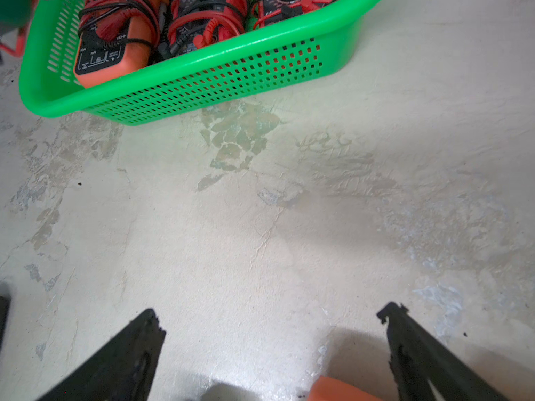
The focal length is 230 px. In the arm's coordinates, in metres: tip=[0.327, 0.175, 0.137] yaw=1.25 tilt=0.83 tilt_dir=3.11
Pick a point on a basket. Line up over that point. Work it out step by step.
Basket: pixel (300, 49)
Spot straight below the gripper: (312, 298)
Offset right in the image ≈ 0.007 m (measured parallel to the ground, though from here the point appears left of the landing spot)
Offset up in the image ≈ 0.187 m
Image right, in the arm's axes = (cos(yaw), sin(yaw)) = (cos(1.25), sin(1.25)) = (0.315, 0.949)
Image up, in the arm's axes = (-sin(yaw), cos(yaw)) = (-0.949, 0.315)
Move = offset right · image right + offset up · image up = 0.007 · (0.315, 0.949) + 0.187 · (-0.949, 0.315) = (-0.175, 0.066) m
Goal = tip + move = (0.327, 0.175) + (-0.175, 0.066) = (0.152, 0.241) m
Distance to move = √((-0.175)² + 0.066²) = 0.187 m
Lined up already (within 0.02 m)? 0.187 ≥ 0.02, so no
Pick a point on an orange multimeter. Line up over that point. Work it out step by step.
Orange multimeter: pixel (119, 26)
Spot straight below the gripper: (312, 298)
Offset right in the image ≈ -0.189 m
Offset up in the image ≈ 0.259 m
Image right, in the arm's axes = (cos(yaw), sin(yaw)) = (cos(1.25), sin(1.25)) = (0.315, 0.949)
Image up, in the arm's axes = (-sin(yaw), cos(yaw)) = (-0.949, 0.315)
Move = offset right · image right + offset up · image up = -0.189 · (0.315, 0.949) + 0.259 · (-0.949, 0.315) = (-0.305, -0.098) m
Goal = tip + move = (0.327, 0.175) + (-0.305, -0.098) = (0.022, 0.077) m
Distance to move = √((-0.305)² + (-0.098)²) = 0.320 m
Lined up already (within 0.02 m)? 0.320 ≥ 0.02, so no
